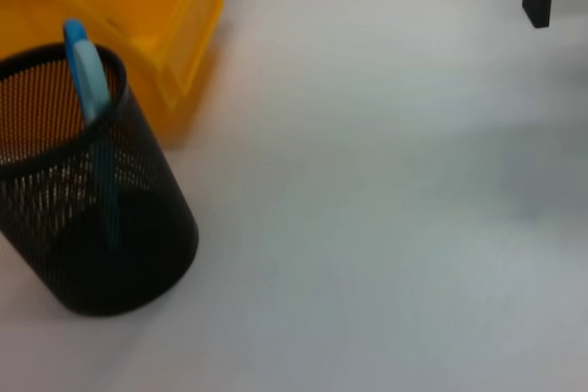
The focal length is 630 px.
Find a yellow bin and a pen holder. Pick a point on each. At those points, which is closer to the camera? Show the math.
Yellow bin: pixel (158, 13), depth ≈ 47.0 cm
Pen holder: pixel (95, 222), depth ≈ 27.4 cm
Comparison: 27.4 < 47.0
Closer to the camera: pen holder
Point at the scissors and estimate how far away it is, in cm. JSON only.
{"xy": [89, 74], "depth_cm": 25.1}
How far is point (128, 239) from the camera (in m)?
0.289
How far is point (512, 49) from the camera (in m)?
0.404
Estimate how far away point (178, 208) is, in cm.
31.0
